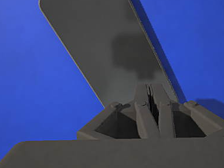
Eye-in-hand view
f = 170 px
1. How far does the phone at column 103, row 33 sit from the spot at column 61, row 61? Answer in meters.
0.054 m.
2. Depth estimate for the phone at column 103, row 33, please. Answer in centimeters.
14.4 cm.
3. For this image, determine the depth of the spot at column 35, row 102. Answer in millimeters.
195 mm.
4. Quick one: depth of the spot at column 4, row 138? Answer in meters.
0.222 m.
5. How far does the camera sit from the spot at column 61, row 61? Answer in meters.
0.170 m.
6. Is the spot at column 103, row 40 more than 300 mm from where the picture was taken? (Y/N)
N.
